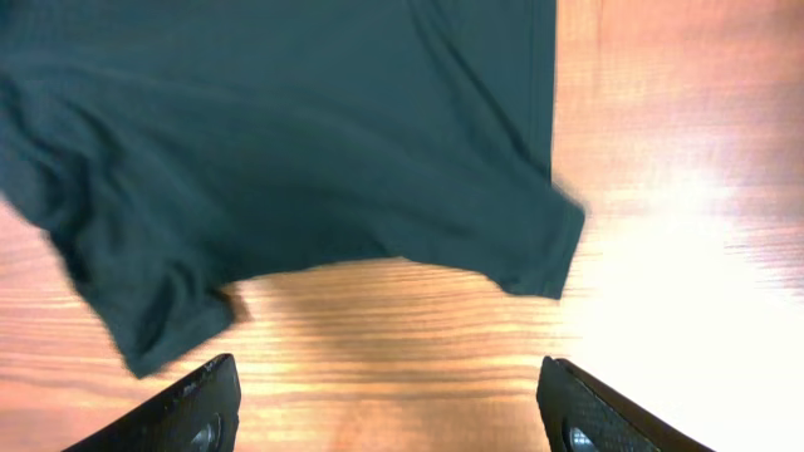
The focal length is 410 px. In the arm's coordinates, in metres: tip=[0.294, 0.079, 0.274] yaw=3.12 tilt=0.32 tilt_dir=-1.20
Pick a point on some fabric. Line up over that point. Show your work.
Fabric: pixel (246, 138)
Going straight down, the gripper lands at: (438, 221)
Offset right in the image ≈ -0.185 m
Offset up in the image ≈ 0.075 m
Image right, in the arm's axes = (cos(yaw), sin(yaw)) = (cos(3.12), sin(3.12)) = (-1.000, 0.022)
Image up, in the arm's axes = (-sin(yaw), cos(yaw)) = (-0.022, -1.000)
Move = offset right * image right + offset up * image up = -0.185 * (-1.000, 0.022) + 0.075 * (-0.022, -1.000) = (0.183, -0.079) m
Goal = tip + move = (0.294, 0.079) + (0.183, -0.079) = (0.477, 0.000) m
Distance to move = sqrt(0.183^2 + (-0.079)^2) = 0.199 m
Lined up before moving (within 0.02 m)? 0.199 >= 0.02, so no
